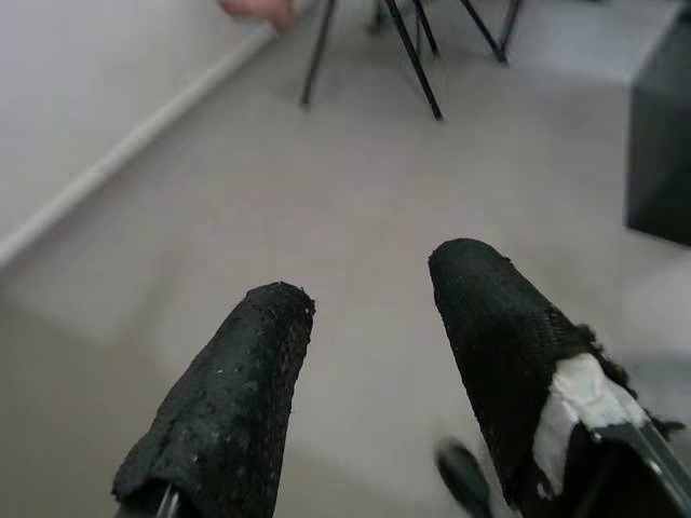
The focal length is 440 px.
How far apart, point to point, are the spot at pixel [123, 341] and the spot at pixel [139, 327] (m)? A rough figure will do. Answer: approx. 0.04 m
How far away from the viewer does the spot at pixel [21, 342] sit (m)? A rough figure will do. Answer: approx. 0.86 m
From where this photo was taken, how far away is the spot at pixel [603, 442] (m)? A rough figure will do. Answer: approx. 0.09 m
